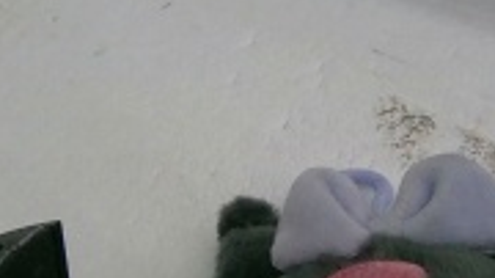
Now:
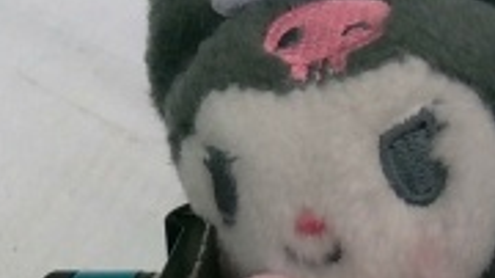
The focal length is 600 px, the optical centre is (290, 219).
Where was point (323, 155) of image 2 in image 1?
moved
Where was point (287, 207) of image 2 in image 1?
moved
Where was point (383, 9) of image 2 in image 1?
moved
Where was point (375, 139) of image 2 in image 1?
moved
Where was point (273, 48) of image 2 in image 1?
moved
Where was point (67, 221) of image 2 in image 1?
out of view
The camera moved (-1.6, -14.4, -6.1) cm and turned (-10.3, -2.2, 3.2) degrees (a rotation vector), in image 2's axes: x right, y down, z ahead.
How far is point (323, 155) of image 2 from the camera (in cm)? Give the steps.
Same point in image 1: it moved, so can't triangulate
Estimated depth ≈ 7.1 cm
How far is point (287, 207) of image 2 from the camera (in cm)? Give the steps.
Same point in image 1: it moved, so can't triangulate
Estimated depth ≈ 7.3 cm
